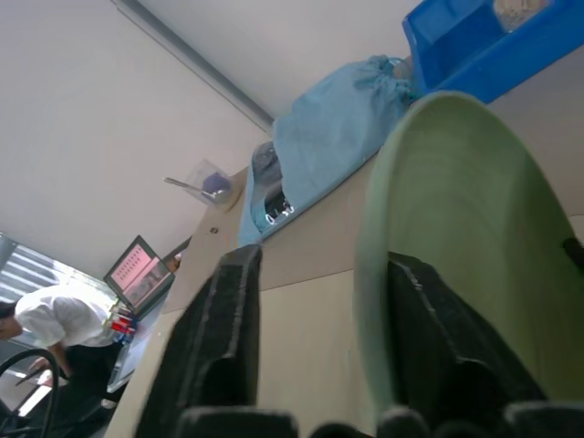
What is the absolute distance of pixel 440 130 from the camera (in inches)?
5.68

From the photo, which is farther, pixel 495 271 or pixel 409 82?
pixel 409 82

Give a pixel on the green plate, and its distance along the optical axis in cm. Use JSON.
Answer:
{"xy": [456, 202], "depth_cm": 15.4}

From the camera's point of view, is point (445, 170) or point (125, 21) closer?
point (445, 170)

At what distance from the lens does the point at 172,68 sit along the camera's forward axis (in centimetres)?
94.7

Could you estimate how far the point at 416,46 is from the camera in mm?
455

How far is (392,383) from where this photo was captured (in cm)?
8.0

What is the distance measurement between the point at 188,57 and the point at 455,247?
3.038ft

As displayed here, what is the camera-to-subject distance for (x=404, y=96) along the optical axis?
0.473 meters

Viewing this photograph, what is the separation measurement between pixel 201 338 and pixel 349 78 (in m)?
0.485

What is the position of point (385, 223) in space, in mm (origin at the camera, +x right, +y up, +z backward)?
(25, -1, -93)

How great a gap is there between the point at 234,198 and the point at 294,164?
304 millimetres

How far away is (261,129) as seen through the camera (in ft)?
3.469

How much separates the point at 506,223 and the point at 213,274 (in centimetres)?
15.0

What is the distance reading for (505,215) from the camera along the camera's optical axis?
16.8cm

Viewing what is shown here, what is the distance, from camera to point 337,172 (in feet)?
1.633

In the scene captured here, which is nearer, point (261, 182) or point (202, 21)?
point (261, 182)

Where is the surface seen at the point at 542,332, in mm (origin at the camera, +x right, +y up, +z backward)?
(113, -49, -157)
